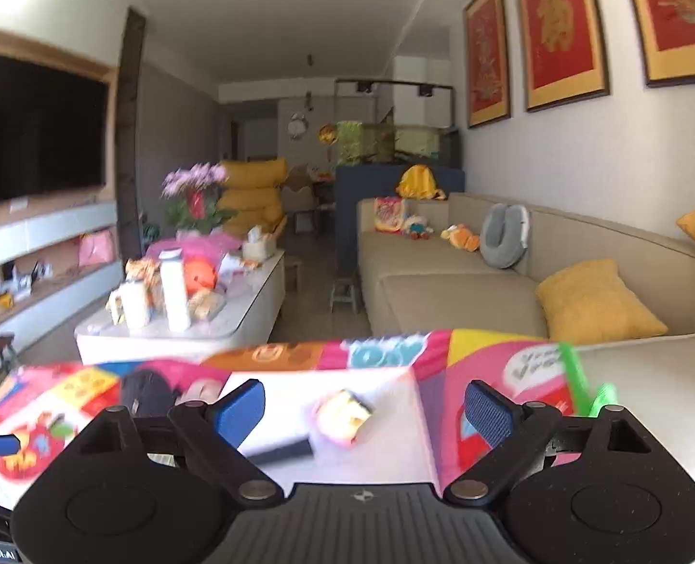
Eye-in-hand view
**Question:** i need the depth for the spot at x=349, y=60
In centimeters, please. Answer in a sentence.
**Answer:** From the lens, the spot at x=349, y=60 is about 417 cm away.

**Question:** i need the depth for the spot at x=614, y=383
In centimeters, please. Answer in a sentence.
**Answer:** From the lens, the spot at x=614, y=383 is about 22 cm away.

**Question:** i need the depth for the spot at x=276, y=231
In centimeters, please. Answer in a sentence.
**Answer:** From the lens, the spot at x=276, y=231 is about 239 cm away.

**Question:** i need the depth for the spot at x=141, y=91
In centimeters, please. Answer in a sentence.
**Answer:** From the lens, the spot at x=141, y=91 is about 278 cm away.

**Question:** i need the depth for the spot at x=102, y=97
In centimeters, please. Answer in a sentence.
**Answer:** From the lens, the spot at x=102, y=97 is about 219 cm away.

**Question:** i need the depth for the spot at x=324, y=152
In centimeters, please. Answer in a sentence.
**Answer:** From the lens, the spot at x=324, y=152 is about 567 cm away.

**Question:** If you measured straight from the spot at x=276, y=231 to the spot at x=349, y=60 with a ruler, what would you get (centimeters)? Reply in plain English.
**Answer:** Straight-line distance, the spot at x=276, y=231 to the spot at x=349, y=60: 321 cm.

